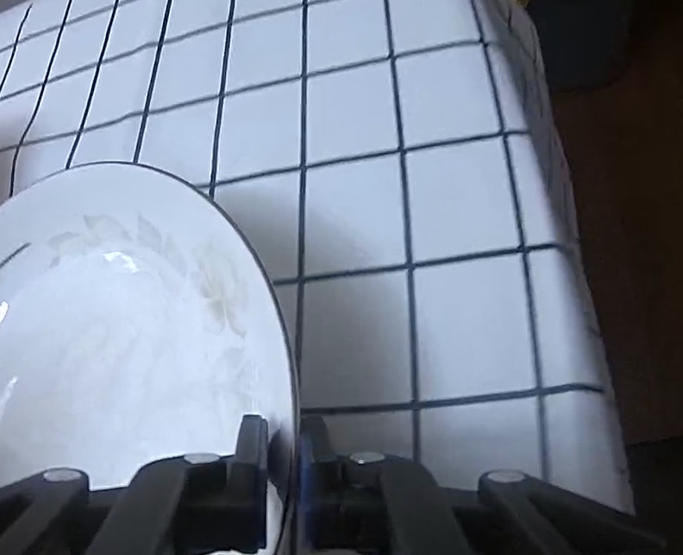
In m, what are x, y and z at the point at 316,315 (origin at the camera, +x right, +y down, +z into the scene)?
(-0.008, 0.013, 0.213)

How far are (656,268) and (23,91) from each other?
0.878m

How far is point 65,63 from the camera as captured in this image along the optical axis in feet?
1.035

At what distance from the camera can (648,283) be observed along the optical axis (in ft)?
2.915

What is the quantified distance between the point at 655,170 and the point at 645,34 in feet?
1.023

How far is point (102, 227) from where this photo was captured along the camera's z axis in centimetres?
20.1

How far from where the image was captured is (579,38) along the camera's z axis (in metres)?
0.936

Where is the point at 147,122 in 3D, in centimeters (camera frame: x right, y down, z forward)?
(-8.7, -7.0, 27.4)

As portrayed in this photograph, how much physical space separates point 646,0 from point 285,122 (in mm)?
1169

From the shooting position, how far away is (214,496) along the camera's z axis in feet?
0.309

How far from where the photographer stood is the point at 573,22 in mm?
904

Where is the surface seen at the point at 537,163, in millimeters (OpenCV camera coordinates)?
(69, -39, 216)

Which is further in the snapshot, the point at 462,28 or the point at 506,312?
the point at 462,28

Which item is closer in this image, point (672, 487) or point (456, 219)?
point (456, 219)

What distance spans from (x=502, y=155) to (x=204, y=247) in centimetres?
11.0

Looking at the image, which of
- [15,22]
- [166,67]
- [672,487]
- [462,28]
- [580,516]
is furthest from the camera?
[672,487]

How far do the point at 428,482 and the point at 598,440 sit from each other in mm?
103

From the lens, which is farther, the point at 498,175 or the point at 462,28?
the point at 462,28

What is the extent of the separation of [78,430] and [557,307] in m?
0.156

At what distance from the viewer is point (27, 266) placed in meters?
0.213

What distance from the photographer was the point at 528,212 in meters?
0.207

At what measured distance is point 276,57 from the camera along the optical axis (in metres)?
0.268

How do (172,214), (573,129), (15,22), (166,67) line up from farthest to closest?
(573,129) > (15,22) > (166,67) > (172,214)
